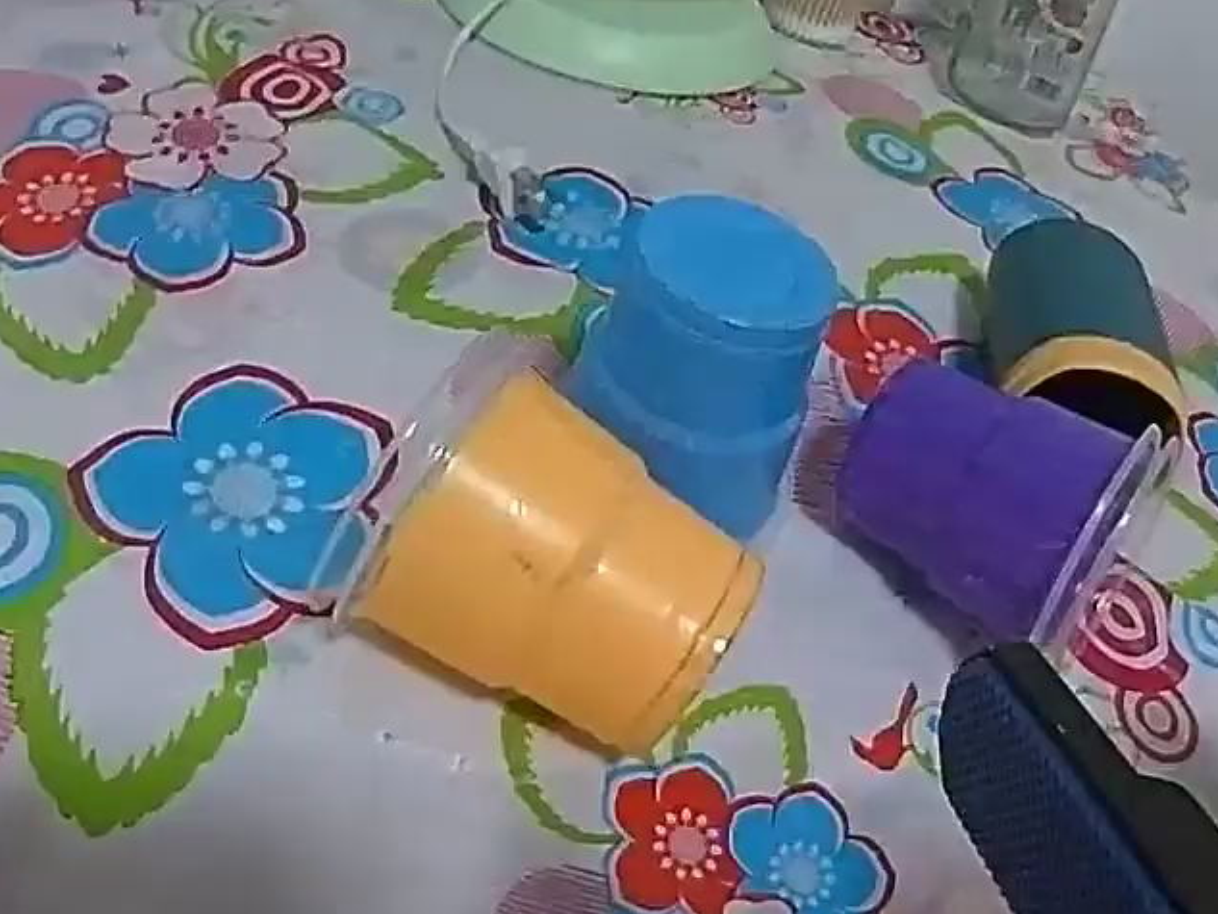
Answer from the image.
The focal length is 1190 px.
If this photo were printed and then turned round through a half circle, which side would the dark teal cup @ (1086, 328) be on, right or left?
left

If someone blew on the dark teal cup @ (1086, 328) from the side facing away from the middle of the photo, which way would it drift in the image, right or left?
left

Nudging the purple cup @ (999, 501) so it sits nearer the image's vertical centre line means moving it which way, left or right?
left

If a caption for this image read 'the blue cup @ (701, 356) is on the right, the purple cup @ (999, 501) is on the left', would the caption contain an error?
yes

